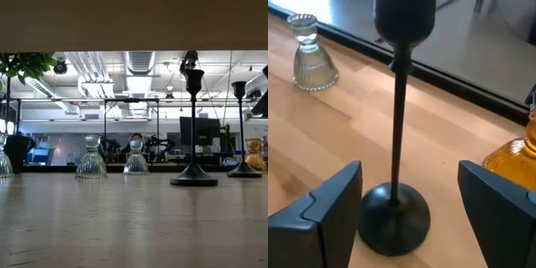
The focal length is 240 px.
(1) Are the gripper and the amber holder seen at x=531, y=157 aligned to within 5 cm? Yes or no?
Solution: No
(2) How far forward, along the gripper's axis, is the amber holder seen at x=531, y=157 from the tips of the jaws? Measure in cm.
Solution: The amber holder seen at x=531, y=157 is 10.8 cm ahead.
